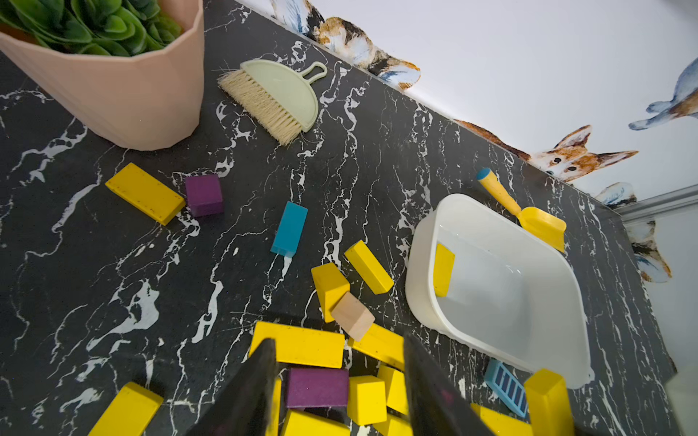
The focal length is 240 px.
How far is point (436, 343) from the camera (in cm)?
30.1
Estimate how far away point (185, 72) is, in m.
0.195
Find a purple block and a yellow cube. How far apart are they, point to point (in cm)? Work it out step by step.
Purple block: pixel (316, 387), depth ≈ 22.7 cm
Yellow cube: pixel (366, 399), depth ≈ 22.5 cm
Difference across the image ≈ 4.7 cm
Depth difference = 22.7 - 22.5 = 0.2 cm
Straight-line distance = sqrt(difference across the image^2 + depth difference^2) = sqrt(4.7^2 + 0.2^2) = 4.7 cm
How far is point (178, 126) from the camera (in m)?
0.241
